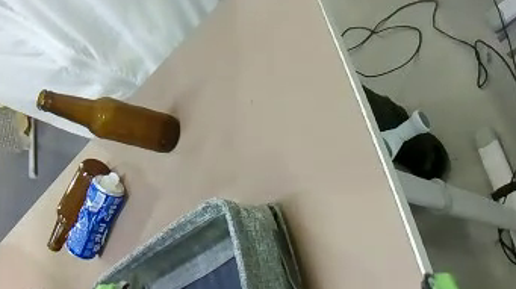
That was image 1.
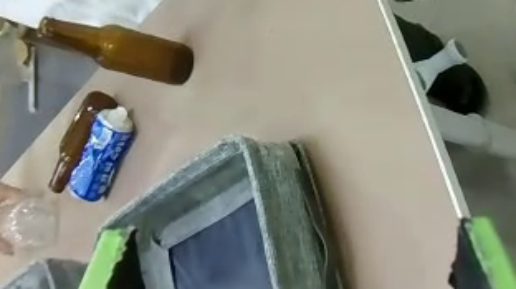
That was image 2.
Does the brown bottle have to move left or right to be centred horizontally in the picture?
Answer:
Right
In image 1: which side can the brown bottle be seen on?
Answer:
Left
